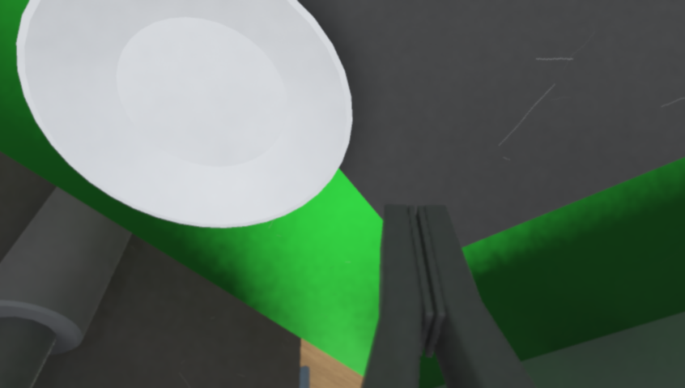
- Depth of the plate at (189, 103) from the viewer?
- about 22.4cm
- Estimate the real-world distance between the spot at (334, 364) and the spot at (325, 299).
- about 207.9cm
- What's the straight distance from the spot at (294, 90) over to the plate at (189, 103)?
- about 6.1cm
- Tell me the distance from the viewpoint to the spot at (516, 273).
- about 35.8cm
- The spot at (325, 299) and the spot at (621, 23): which of them is farther from the lens?
- the spot at (325, 299)
- Say how far the spot at (208, 266) is from the spot at (621, 23).
- about 32.4cm
- How do the spot at (334, 364) and the spot at (294, 90) compare, which is closer to the camera?
- the spot at (294, 90)
